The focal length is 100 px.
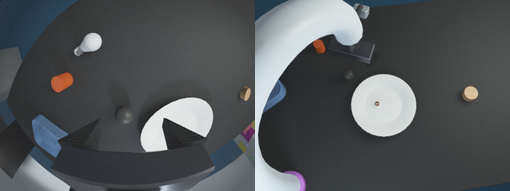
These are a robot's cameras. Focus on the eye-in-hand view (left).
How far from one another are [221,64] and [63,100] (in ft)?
1.372

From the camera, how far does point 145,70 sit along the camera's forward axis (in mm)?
190

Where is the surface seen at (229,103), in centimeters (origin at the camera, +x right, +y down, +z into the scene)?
(32.3, 2.5, 20.4)

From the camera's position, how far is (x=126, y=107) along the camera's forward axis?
19.7cm

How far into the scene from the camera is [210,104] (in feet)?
0.685

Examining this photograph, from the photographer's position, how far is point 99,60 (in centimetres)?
18.7

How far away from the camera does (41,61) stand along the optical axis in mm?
187

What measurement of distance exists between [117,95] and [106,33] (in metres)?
0.129

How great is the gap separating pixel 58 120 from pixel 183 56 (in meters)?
0.372

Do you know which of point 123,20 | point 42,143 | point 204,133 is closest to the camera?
point 123,20

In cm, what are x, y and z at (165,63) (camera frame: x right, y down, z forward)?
(7.4, -6.4, 18.1)

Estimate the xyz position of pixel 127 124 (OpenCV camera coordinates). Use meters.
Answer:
(-0.001, 0.072, 0.242)

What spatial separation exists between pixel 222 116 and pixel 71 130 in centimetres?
49.5

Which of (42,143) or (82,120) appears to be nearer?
(82,120)

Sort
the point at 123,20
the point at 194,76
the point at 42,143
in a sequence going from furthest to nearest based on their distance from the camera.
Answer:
1. the point at 42,143
2. the point at 194,76
3. the point at 123,20

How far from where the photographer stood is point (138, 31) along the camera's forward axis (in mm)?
161

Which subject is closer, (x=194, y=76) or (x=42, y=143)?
(x=194, y=76)

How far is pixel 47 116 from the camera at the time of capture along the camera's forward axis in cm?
25.5

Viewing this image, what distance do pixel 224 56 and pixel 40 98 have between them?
52.6cm

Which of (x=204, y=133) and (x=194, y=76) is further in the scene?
(x=204, y=133)

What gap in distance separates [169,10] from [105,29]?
0.443 feet

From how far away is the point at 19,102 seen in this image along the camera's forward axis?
9.82 inches

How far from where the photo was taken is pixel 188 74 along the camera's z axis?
18.6 centimetres
